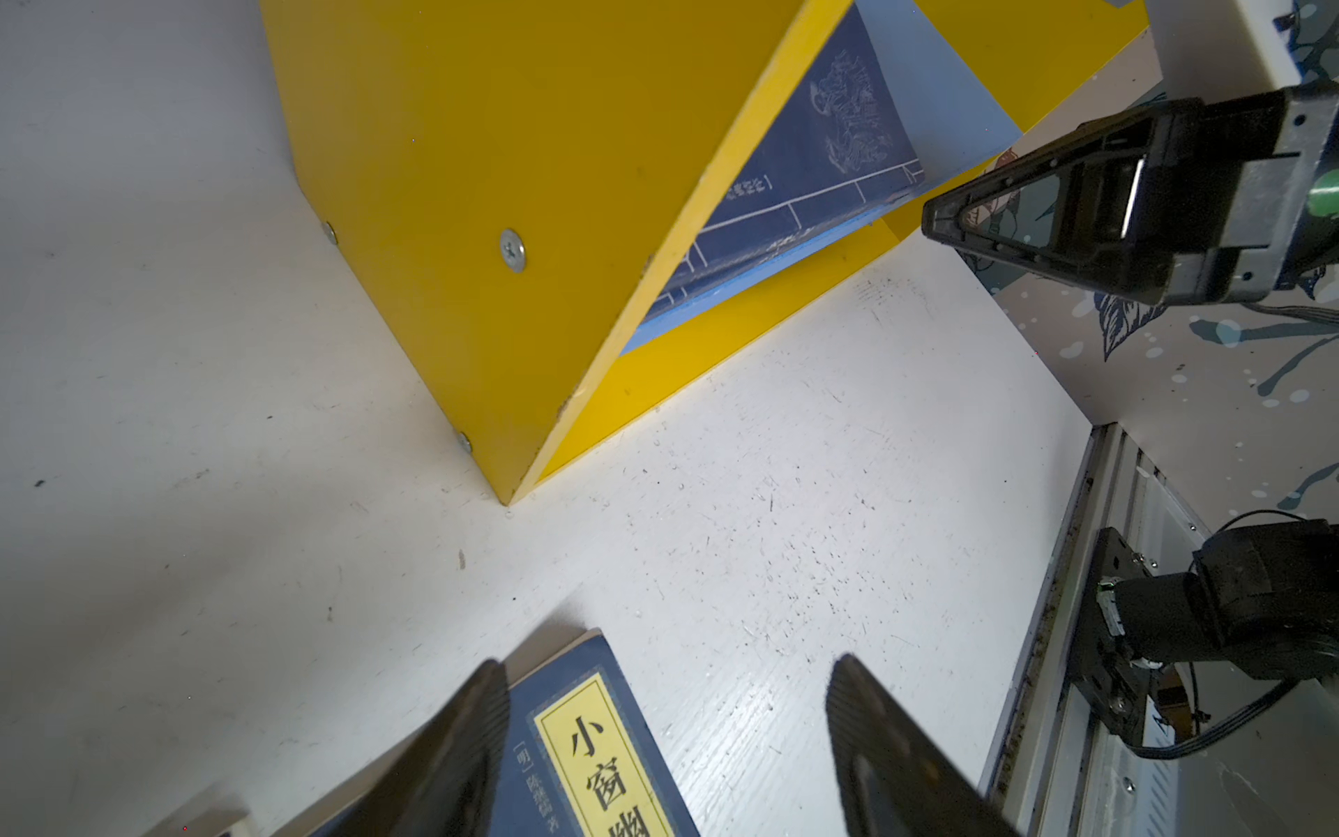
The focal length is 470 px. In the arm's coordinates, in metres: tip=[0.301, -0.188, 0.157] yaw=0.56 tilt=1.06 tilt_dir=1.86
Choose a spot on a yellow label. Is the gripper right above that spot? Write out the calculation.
Yellow label: pixel (602, 774)
Where the gripper would land: (530, 693)
Gap right in the image ≈ 0.033 m
Gap up in the image ≈ -0.028 m
Image right, in the arm's axes = (cos(yaw), sin(yaw)) = (cos(0.56), sin(0.56)) = (0.847, 0.531)
Image up, in the arm's axes = (-sin(yaw), cos(yaw)) = (-0.531, 0.847)
Move = gap right × image right + gap up × image up = 0.033 × (0.847, 0.531) + (-0.028) × (-0.531, 0.847) = (0.043, -0.006) m
Goal = tip + move = (0.301, -0.188) + (0.043, -0.006) = (0.344, -0.194) m
Length of the move = √(0.043² + (-0.006)²) = 0.043 m
Lined up (within 0.02 m)? 0.043 ≥ 0.02, so no
